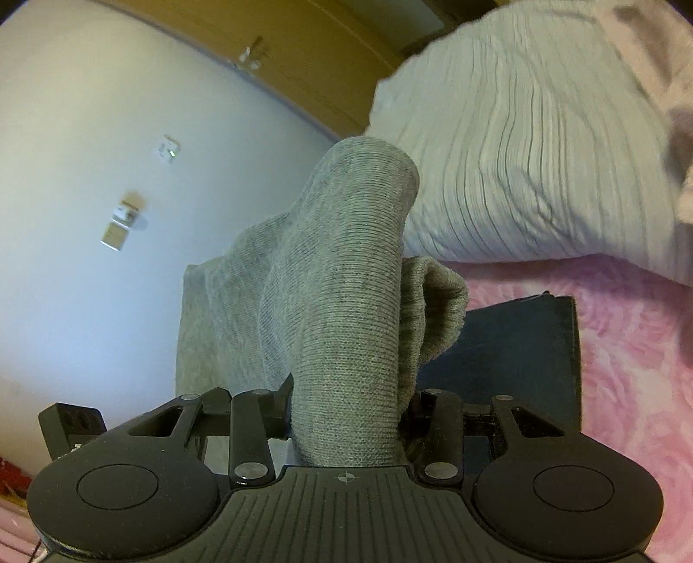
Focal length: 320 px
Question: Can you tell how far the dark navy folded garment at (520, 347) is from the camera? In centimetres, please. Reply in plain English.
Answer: From where the picture was taken, the dark navy folded garment at (520, 347) is about 25.9 cm away.

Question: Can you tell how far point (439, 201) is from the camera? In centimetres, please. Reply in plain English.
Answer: From where the picture was taken, point (439, 201) is about 35.8 cm away.

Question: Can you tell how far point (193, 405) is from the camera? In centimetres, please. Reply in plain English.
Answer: From where the picture was taken, point (193, 405) is about 8.1 cm away.

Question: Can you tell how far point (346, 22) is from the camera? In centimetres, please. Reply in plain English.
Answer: From where the picture was taken, point (346, 22) is about 128.9 cm away.

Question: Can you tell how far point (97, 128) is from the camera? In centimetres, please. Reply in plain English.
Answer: From where the picture was taken, point (97, 128) is about 85.0 cm away.

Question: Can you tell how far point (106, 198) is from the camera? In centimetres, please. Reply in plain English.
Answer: From where the picture was taken, point (106, 198) is about 94.0 cm away.

